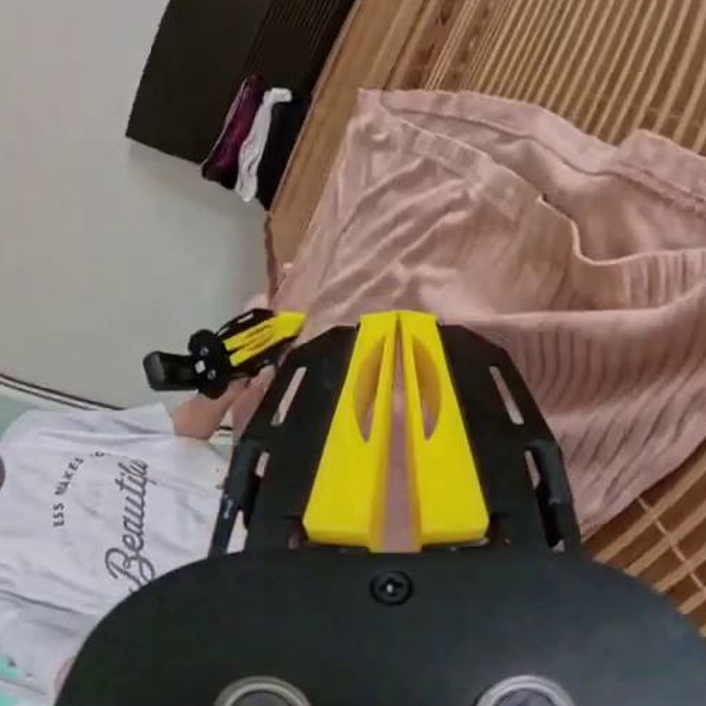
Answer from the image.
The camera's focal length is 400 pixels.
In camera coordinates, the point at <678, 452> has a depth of 10.7 centimeters.
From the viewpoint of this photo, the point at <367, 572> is 5.3 centimeters away.
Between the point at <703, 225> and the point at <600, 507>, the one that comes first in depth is the point at <703, 225>.
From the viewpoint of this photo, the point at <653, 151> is 11.5 centimeters away.
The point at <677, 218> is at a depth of 11.1 centimeters.
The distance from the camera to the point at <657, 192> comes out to 11.7 centimeters.
